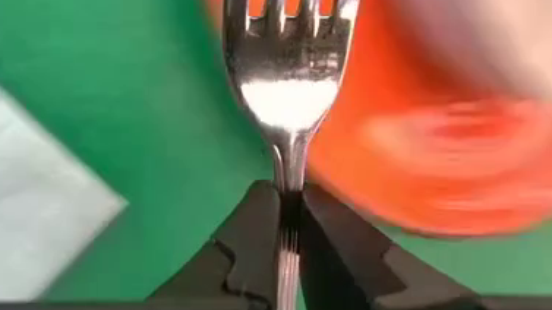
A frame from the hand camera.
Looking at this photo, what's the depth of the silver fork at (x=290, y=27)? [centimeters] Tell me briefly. From where the picture was taken, the silver fork at (x=290, y=27) is about 10.1 centimeters away.
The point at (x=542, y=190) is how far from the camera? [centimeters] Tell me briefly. The distance between the lens and the point at (x=542, y=190) is 23.6 centimeters.
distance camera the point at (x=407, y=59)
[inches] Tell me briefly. Seen from the camera, the point at (x=407, y=59) lies at a depth of 8.1 inches.
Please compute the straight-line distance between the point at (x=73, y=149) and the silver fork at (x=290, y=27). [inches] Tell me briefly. The estimated distance from the silver fork at (x=290, y=27) to the point at (x=73, y=149) is 4.1 inches.
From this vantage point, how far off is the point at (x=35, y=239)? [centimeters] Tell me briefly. The point at (x=35, y=239) lies at roughly 16.2 centimeters from the camera.
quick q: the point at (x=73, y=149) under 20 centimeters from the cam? yes
